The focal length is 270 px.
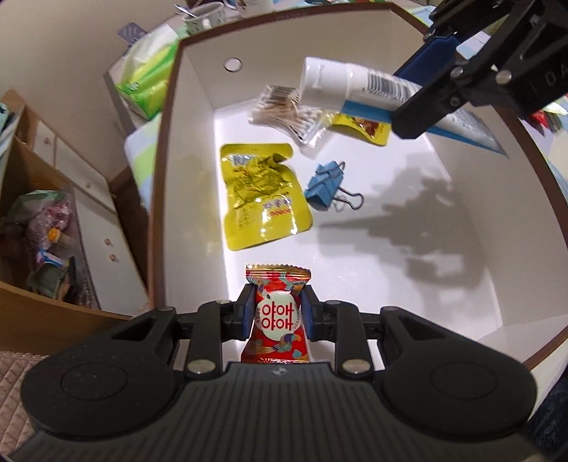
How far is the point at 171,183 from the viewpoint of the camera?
16.1 cm

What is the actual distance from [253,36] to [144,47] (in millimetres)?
218

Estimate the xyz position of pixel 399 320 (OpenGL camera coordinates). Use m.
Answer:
(0.045, -0.035, -0.086)

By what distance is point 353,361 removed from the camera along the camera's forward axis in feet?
0.200

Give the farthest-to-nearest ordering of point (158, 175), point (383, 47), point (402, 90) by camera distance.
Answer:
point (383, 47), point (158, 175), point (402, 90)

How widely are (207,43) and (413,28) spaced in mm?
220

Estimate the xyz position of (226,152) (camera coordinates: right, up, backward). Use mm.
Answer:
(-54, 76, -262)

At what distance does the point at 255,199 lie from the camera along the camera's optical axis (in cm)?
24.9

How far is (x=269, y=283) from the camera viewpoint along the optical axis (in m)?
0.151

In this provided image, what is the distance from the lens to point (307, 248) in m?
0.232

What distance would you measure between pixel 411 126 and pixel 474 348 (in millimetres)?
104

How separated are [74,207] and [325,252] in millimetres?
949

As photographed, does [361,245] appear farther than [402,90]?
Yes

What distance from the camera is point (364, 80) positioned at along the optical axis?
4.41 inches

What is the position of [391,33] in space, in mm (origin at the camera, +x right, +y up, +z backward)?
(135, 232, -234)

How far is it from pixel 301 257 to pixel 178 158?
131 millimetres

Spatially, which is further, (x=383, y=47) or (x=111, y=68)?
(x=111, y=68)

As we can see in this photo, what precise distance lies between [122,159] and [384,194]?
1.407 metres

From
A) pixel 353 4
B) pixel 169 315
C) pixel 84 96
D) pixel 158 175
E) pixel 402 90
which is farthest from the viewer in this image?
pixel 84 96

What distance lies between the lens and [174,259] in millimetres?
141

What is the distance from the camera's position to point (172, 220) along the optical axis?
0.495 feet

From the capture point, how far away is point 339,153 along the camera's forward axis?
265 millimetres

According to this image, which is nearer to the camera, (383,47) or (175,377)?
(175,377)
